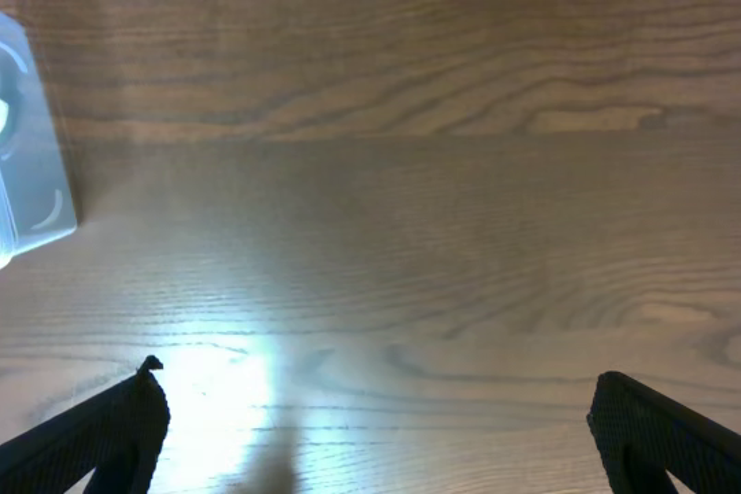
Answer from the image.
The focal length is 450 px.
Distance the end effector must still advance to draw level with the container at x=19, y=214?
18.6 cm
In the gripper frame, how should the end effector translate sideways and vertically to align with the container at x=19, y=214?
left: 22.4 cm / down: 2.7 cm
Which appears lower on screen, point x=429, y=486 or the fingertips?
point x=429, y=486
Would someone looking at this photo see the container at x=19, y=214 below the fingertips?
no
